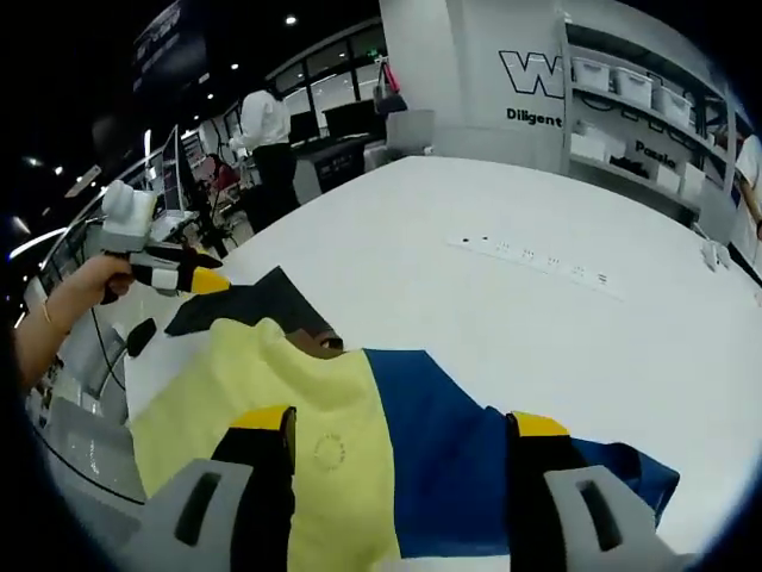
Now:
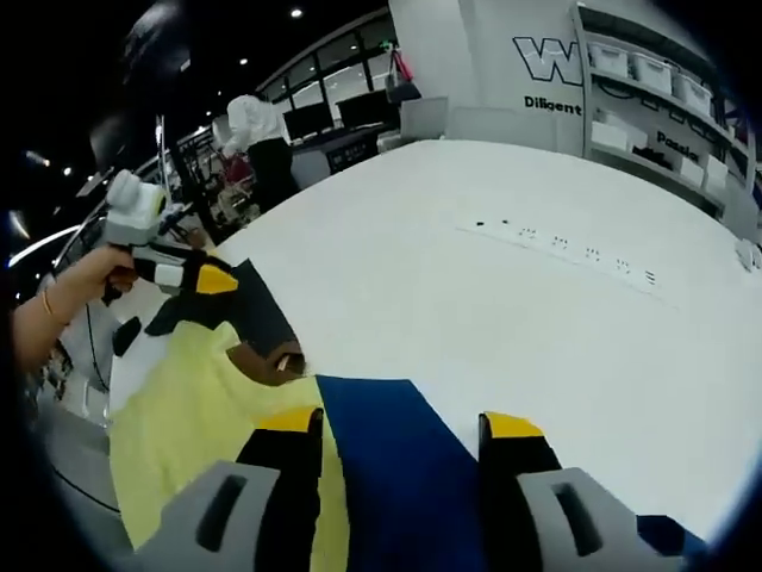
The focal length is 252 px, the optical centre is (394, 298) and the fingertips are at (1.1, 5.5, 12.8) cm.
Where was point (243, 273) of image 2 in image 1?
[274, 278]
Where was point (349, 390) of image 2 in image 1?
[389, 360]
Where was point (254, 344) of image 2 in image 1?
[306, 330]
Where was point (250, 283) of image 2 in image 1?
[281, 286]
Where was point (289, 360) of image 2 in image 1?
[330, 344]
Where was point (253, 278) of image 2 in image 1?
[284, 282]
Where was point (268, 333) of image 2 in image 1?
[307, 324]
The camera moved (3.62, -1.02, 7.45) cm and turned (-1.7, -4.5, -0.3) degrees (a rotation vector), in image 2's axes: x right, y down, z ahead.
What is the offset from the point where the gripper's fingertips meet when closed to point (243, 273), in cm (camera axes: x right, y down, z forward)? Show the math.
Same point in image 1: (274, 278)
Lens distortion: too large to triangulate
Depth ≈ 27.7 cm
Right of the camera ≈ -19.2 cm
Down from the camera ≈ -3.2 cm
From the fingertips = (right, down, depth) - fingertips = (-19.2, -3.2, 27.7) - (1.1, 5.5, 12.8) = (-20.3, -8.7, 14.9) cm
Between the fingers? no
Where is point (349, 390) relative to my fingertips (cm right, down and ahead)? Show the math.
Same point in image 1: (389, 360)
Lens distortion: small
Corrected for the turn = (389, 360) rotated by (1.7, 4.5, 0.3) degrees = (408, 352)
Shift in x = 408 - 349 = 59 px
Pixels from centre = 408 - 394 = 14 px
Depth = (focal length × move right - pixels from centre × move ahead) / shift = (252 × 3.62 - 14 × 7.45) / 59 = (912.24 - 104.3) / 59 = 807.94 / 59 = 13.7 cm
Right of the camera ≈ -2.6 cm
Down from the camera ≈ 5.3 cm
From the fingertips = (right, down, depth) - fingertips = (-2.6, 5.3, 13.7) - (1.1, 5.5, 12.8) = (-3.7, -0.2, 0.9) cm
Between the fingers? maybe
